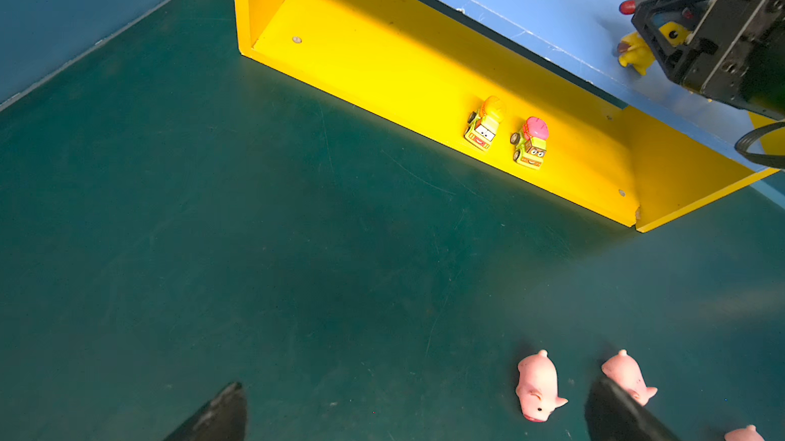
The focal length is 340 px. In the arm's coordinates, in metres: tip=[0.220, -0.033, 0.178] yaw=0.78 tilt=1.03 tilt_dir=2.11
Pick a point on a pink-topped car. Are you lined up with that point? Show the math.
Pink-topped car: pixel (531, 143)
Where the gripper would land if it went straight down: (326, 394)
Offset right in the image ~ 0.183 m
Offset up in the image ~ 0.217 m
Image right, in the arm's axes = (cos(yaw), sin(yaw)) = (cos(0.78), sin(0.78)) = (0.711, 0.703)
Image up, in the arm's axes = (-sin(yaw), cos(yaw)) = (-0.703, 0.711)
Move = offset right * image right + offset up * image up = 0.183 * (0.711, 0.703) + 0.217 * (-0.703, 0.711) = (-0.022, 0.283) m
Target = tip + move = (0.220, -0.033) + (-0.022, 0.283) = (0.198, 0.250) m
Length of the move = sqrt((-0.022)**2 + 0.283**2) = 0.284 m
Lined up (within 0.02 m)? 0.284 >= 0.02, so no
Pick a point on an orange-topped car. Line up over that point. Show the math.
Orange-topped car: pixel (485, 124)
Where the gripper would land if it went straight down: (326, 394)
Offset right in the image ~ 0.126 m
Offset up in the image ~ 0.226 m
Image right, in the arm's axes = (cos(yaw), sin(yaw)) = (cos(0.78), sin(0.78)) = (0.711, 0.703)
Image up, in the arm's axes = (-sin(yaw), cos(yaw)) = (-0.703, 0.711)
Move = offset right * image right + offset up * image up = 0.126 * (0.711, 0.703) + 0.226 * (-0.703, 0.711) = (-0.069, 0.249) m
Target = tip + move = (0.220, -0.033) + (-0.069, 0.249) = (0.151, 0.216) m
Length of the move = sqrt((-0.069)**2 + 0.249**2) = 0.258 m
Already lined up (within 0.02 m)? 0.258 >= 0.02, so no
